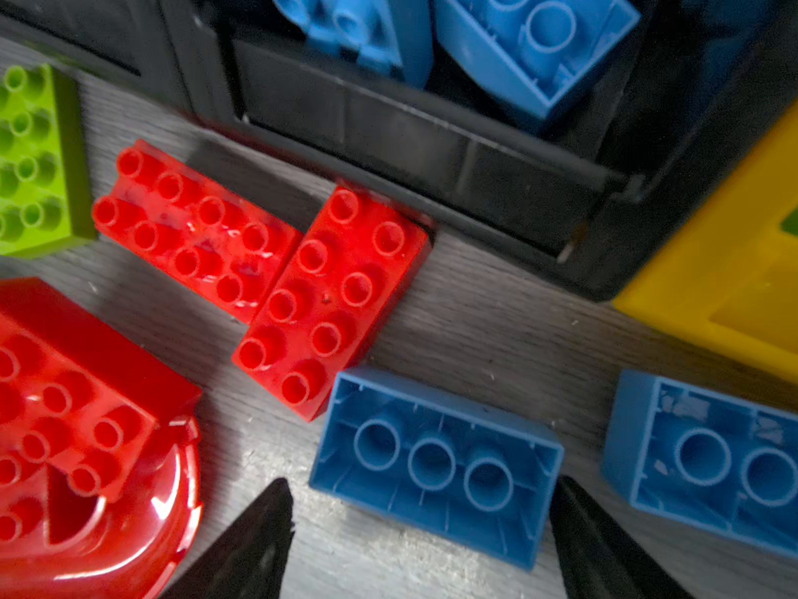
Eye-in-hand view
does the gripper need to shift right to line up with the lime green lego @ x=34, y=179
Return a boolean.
False
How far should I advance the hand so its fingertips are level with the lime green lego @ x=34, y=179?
6.5 centimeters
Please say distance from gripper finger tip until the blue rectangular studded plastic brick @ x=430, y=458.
0.9 centimeters
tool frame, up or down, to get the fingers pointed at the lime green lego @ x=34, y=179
Up
